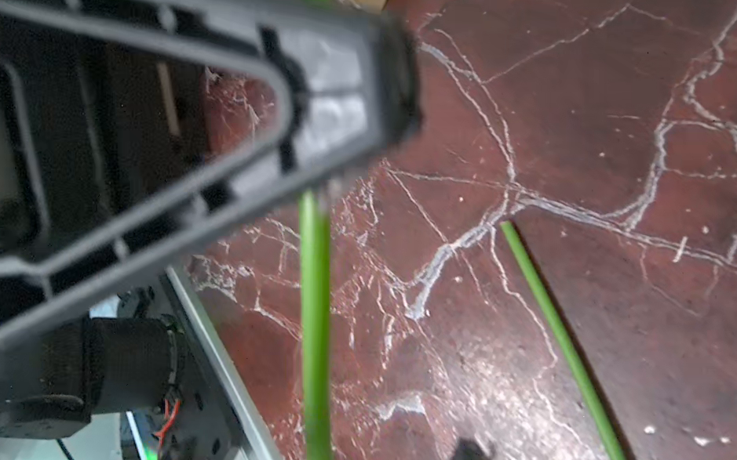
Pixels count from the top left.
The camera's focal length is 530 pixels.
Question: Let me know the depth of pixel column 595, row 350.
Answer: Its depth is about 223 mm.

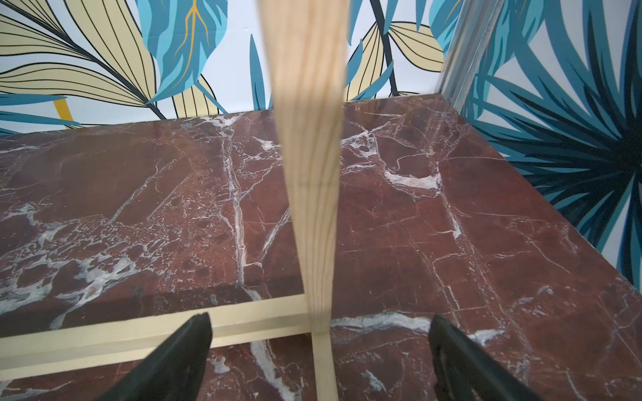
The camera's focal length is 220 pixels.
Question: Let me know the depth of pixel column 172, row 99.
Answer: Its depth is about 395 mm.

